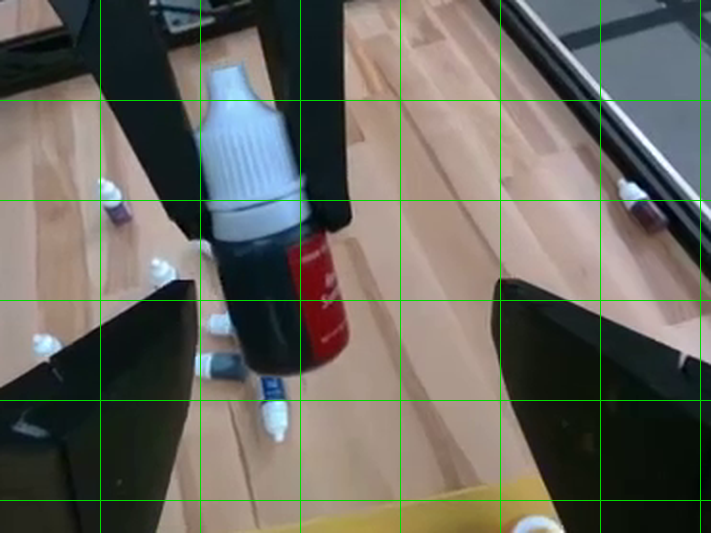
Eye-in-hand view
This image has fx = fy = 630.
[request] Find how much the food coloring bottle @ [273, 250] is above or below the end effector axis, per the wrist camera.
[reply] 1.7 cm up
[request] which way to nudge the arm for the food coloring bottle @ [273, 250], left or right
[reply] left
